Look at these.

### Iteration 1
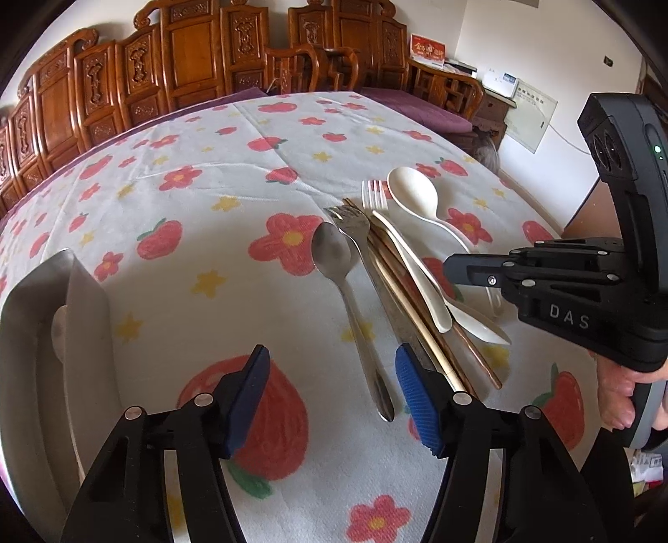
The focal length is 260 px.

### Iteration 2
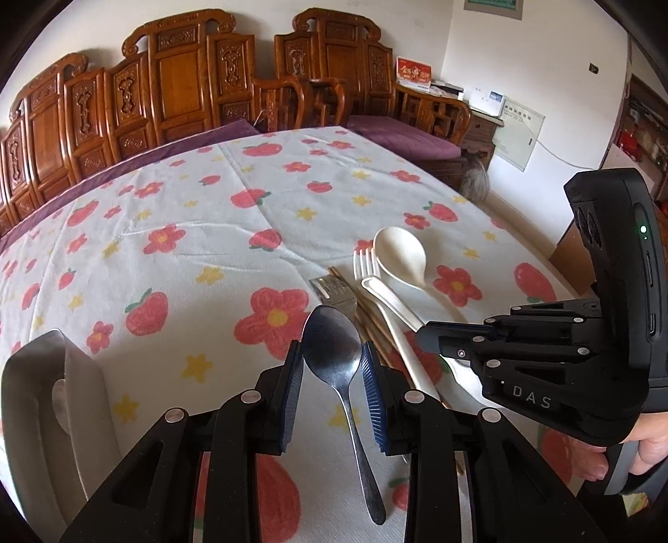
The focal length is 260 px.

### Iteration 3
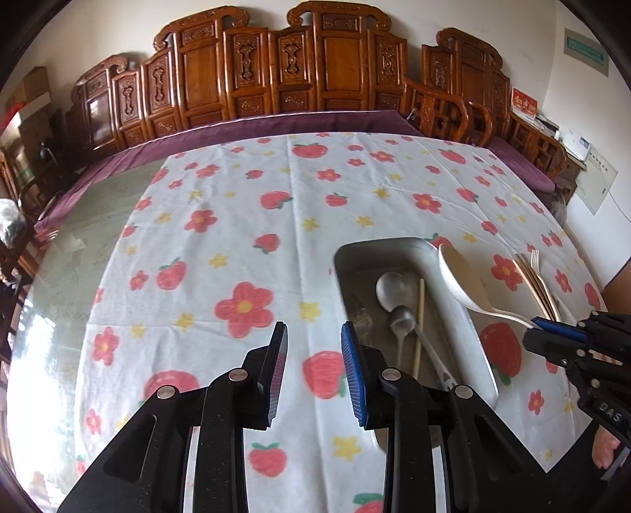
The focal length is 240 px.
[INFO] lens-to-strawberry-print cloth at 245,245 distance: 12.7 in.
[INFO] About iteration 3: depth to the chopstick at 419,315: 9.9 in.
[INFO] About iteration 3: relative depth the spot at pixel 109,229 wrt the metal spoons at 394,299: 4.1 in.
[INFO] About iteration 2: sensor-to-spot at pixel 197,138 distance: 32.7 in.
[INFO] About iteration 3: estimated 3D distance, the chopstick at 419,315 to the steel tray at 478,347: 3.3 in.
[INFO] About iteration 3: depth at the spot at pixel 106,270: 11.6 in.
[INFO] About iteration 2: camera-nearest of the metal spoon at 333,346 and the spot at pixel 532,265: The metal spoon at 333,346.
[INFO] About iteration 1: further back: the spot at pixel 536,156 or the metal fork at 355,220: The spot at pixel 536,156.
